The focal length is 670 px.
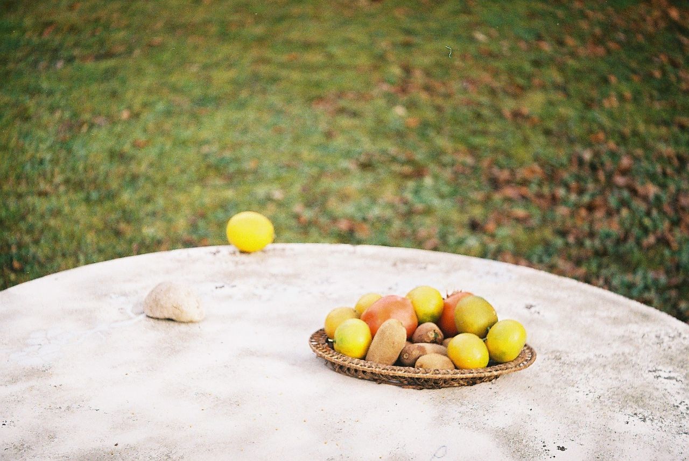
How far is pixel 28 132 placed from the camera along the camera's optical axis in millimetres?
6273

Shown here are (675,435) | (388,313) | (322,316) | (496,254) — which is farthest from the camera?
(496,254)

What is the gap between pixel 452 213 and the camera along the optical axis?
5.60 metres

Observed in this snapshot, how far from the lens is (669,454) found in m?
1.67

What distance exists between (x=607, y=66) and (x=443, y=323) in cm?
613

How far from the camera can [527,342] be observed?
2.37m

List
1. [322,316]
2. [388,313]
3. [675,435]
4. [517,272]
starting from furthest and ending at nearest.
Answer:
[517,272], [322,316], [388,313], [675,435]

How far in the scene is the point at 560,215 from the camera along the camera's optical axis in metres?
5.48

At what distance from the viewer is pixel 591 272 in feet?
16.2

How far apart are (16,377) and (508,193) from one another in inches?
177

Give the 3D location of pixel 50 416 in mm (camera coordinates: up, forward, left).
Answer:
(-505, 1816, 797)

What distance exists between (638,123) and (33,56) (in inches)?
253

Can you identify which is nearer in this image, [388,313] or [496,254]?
[388,313]

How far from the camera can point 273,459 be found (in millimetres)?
1617

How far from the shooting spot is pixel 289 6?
8.52m

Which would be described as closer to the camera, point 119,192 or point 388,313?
point 388,313

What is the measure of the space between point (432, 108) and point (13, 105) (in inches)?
164

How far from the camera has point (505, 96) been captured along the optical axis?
6.92 metres

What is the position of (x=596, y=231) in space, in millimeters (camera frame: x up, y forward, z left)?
(-9, 5312, -2002)

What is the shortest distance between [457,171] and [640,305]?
343 centimetres

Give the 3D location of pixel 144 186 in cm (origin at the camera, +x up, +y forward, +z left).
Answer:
(37, 572, 171)

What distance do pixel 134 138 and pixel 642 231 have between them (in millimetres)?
4509

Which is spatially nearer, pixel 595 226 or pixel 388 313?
pixel 388 313
